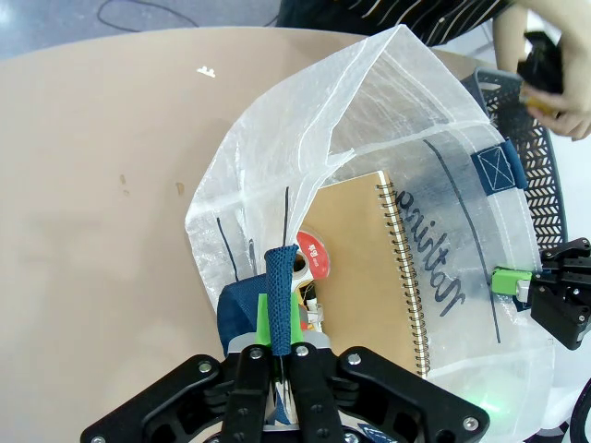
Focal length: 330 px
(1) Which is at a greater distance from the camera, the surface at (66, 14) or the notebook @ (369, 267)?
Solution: surface at (66, 14)
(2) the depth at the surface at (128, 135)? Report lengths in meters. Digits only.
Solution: 0.310
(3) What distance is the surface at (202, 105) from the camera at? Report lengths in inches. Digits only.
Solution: 13.6
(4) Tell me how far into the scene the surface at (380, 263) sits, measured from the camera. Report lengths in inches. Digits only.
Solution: 11.6
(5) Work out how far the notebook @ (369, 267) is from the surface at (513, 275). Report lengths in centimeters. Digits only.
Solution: 13.4
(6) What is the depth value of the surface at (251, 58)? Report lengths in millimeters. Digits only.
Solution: 372
